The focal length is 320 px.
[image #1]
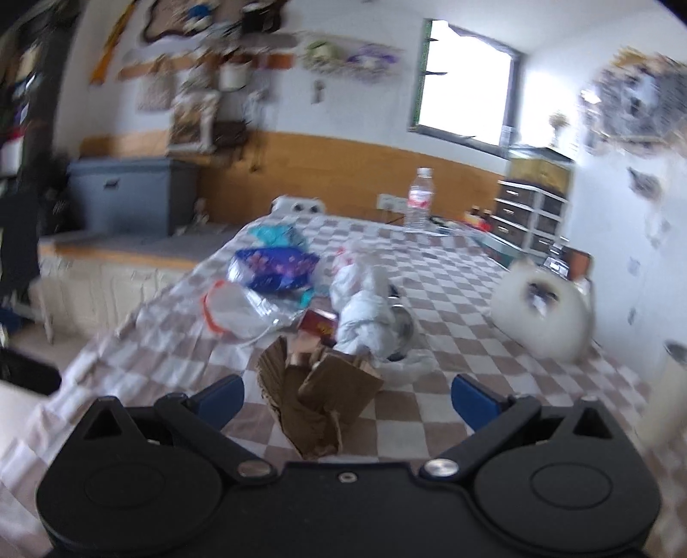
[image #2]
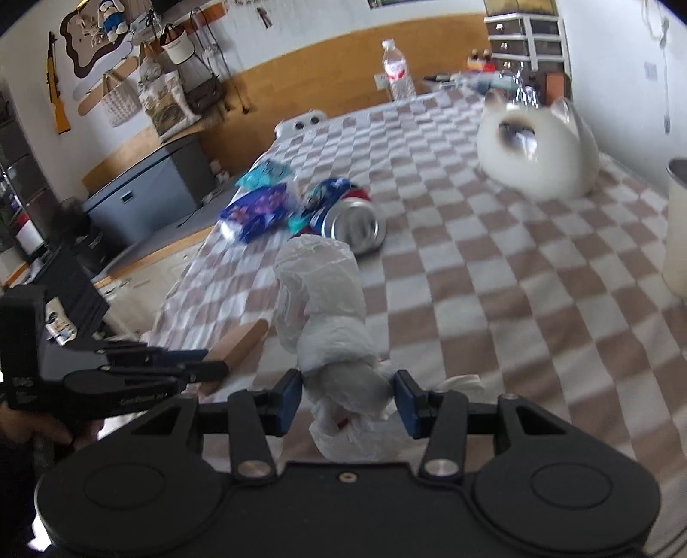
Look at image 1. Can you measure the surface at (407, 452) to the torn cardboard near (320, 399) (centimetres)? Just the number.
7.5
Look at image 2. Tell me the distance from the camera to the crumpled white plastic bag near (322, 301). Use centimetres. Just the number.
14.4
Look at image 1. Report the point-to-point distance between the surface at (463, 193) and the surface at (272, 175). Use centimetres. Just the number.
105.0
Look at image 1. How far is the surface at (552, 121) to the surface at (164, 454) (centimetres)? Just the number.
164.8
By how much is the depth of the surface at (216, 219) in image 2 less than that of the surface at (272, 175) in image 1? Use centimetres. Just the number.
32.9
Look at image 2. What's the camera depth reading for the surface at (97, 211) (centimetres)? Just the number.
133.6
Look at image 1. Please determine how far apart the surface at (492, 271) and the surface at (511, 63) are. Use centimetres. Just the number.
169.2
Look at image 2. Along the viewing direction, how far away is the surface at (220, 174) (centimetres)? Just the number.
159.0
